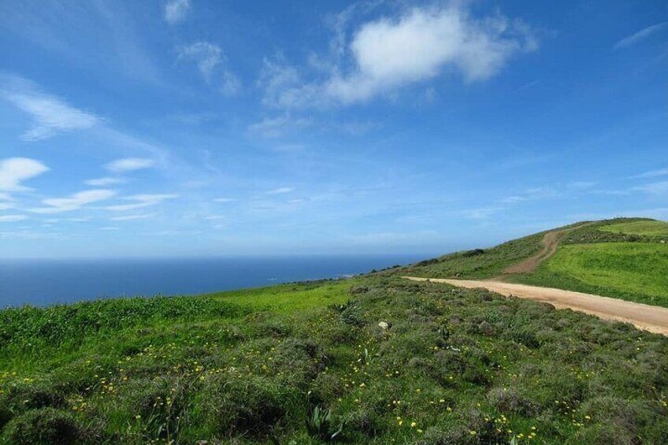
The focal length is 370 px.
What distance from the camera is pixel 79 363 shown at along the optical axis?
34.4 feet

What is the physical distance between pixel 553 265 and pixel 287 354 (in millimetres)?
46012

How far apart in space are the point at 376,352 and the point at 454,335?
4.05 metres

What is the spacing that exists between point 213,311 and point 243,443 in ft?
48.0

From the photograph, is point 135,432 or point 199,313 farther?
point 199,313

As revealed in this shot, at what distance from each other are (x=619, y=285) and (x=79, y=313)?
43123 mm

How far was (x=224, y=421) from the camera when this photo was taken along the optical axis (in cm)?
785

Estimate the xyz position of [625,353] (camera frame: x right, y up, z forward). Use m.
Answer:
(12.14, -5.44, 15.39)

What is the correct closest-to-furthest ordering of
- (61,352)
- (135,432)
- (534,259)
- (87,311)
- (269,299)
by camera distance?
1. (135,432)
2. (61,352)
3. (87,311)
4. (269,299)
5. (534,259)

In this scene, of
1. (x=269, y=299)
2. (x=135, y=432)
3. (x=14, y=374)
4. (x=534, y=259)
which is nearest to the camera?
(x=135, y=432)

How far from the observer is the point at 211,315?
20.5m

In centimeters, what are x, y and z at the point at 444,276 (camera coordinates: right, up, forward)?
(1431, -703, 4784)

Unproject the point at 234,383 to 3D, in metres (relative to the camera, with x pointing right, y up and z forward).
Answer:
(-2.37, -3.85, 8.81)

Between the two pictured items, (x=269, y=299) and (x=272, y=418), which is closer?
(x=272, y=418)

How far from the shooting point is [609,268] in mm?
41531

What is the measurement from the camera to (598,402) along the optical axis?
9.52 metres

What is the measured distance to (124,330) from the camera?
1576 centimetres

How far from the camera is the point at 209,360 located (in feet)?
38.0

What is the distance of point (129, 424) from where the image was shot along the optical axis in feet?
24.8

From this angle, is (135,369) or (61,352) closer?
(135,369)

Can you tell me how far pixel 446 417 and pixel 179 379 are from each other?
21.4 feet

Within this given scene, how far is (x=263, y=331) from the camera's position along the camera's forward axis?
15.4 meters

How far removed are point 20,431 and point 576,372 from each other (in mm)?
15118
